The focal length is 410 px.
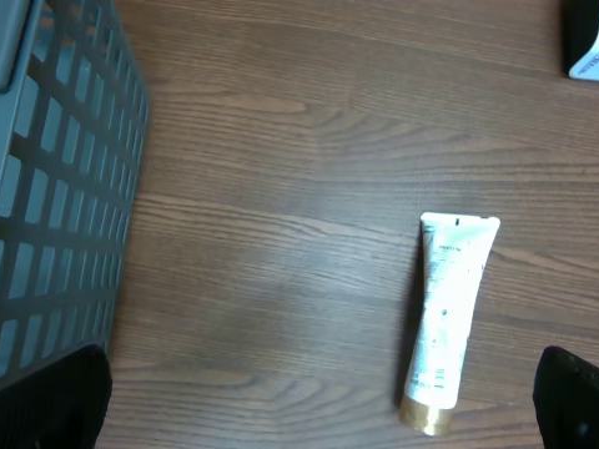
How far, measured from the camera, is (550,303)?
16.84 inches

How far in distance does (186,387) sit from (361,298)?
19.1 centimetres

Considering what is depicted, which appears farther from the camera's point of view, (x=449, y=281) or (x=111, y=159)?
(x=449, y=281)

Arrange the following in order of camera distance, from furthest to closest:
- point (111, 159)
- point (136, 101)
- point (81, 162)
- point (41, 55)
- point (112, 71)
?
point (136, 101), point (111, 159), point (112, 71), point (81, 162), point (41, 55)

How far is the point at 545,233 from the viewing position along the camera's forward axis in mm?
436

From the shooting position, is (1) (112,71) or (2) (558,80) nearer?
(1) (112,71)

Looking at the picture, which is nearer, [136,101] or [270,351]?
[136,101]

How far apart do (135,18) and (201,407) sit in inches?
15.89

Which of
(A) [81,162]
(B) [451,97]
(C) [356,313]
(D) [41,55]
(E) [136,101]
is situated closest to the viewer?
(D) [41,55]

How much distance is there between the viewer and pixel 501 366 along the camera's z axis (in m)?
0.417

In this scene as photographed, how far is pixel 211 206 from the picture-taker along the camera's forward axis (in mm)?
415

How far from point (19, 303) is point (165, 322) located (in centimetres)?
21.2

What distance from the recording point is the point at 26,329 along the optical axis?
205 mm

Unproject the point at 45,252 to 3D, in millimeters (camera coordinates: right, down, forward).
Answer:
(-132, 15, 215)

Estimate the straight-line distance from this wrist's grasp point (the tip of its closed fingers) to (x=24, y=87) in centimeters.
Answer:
16.2

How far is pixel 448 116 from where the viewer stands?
444 millimetres

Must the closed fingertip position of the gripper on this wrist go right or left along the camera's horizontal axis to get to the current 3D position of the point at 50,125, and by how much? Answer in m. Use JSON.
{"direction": "left", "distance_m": 0.125}

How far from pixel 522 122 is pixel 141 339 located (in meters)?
0.469

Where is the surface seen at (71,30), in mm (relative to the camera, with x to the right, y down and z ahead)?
(-117, -100, 211)

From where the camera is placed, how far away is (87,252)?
27.8 centimetres

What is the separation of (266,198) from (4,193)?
262 millimetres

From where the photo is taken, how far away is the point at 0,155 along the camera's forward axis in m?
0.158

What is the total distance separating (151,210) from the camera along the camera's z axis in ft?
1.345

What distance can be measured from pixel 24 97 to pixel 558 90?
0.515 meters

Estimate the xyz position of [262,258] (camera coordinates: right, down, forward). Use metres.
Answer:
(-0.037, 0.035, 0.412)

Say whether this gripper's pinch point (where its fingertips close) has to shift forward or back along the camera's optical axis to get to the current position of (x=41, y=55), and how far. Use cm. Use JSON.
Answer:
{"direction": "forward", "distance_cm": 9.2}

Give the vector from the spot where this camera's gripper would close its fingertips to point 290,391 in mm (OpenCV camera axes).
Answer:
(-12, 131, 304)
